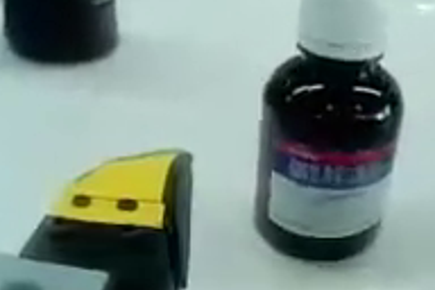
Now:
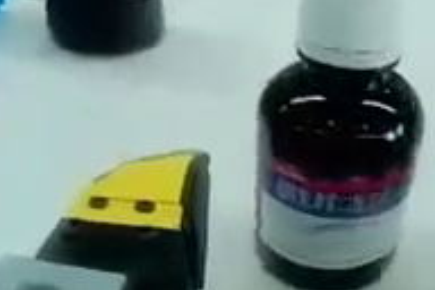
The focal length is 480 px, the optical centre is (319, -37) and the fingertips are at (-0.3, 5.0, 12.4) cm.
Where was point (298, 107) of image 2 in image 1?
[301, 96]
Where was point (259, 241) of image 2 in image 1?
[262, 216]
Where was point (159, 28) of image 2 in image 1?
[114, 35]
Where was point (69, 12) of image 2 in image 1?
[29, 22]
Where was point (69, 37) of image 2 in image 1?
[27, 47]
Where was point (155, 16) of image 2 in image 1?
[110, 24]
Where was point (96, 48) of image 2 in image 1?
[56, 57]
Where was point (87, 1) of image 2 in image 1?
[49, 11]
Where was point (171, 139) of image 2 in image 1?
[141, 141]
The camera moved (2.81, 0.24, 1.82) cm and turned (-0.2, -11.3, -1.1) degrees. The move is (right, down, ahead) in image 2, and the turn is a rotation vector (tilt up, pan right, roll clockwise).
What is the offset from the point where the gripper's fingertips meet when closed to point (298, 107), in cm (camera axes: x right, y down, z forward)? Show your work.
In image 1: (301, 96)
Lens distortion: small
Corrected for the turn = (301, 96) rotated by (0.2, 11.3, 1.1) degrees = (394, 96)
Parallax in x = 394 − 298 = 96 px
Pixels from centre = 394 − 319 = 75 px
Depth = (focal length × move right − pixels from centre × move ahead) ÷ parallax = (480 × 2.81 − 75 × 1.82) ÷ 96 = (1348.8 − 136.5) ÷ 96 = 1212.3 ÷ 96 = 12.6 cm
Right of the camera = (x − centre x) × depth ÷ focal length = (298 − 319) × 12.6 ÷ 480 = -0.6 cm
Down from the camera = (y − centre y) × depth ÷ focal length = (107 − (-37)) × 12.6 ÷ 480 = 3.8 cm
From the fingertips = (right, down, depth) − fingertips = (-0.6, 3.8, 12.6) − (-0.3, 5.0, 12.4) = (-0.3, -1.2, 0.2) cm
Would closing now pinch that exact spot? maybe
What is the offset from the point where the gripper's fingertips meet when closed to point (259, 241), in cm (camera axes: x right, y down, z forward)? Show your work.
In image 1: (262, 216)
Lens distortion: noticeable, but triangulation still works here
Corrected for the turn = (262, 216) rotated by (0.2, 11.3, 1.1) degrees = (352, 212)
Parallax in x = 352 − 259 = 93 px
Pixels from centre = 352 − 319 = 33 px
Depth = (focal length × move right − pixels from centre × move ahead) ÷ parallax = (480 × 2.81 − 33 × 1.82) ÷ 93 = (1348.8 − 60.06) ÷ 93 = 1288.74 ÷ 93 = 13.9 cm
Right of the camera ≈ -2.0 cm
Down from the camera ≈ 9.2 cm
From the fingertips = (right, down, depth) − fingertips = (-2.0, 9.2, 13.9) − (-0.3, 5.0, 12.4) = (-1.7, 4.2, 1.5) cm
Would closing now pinch that exact spot? no
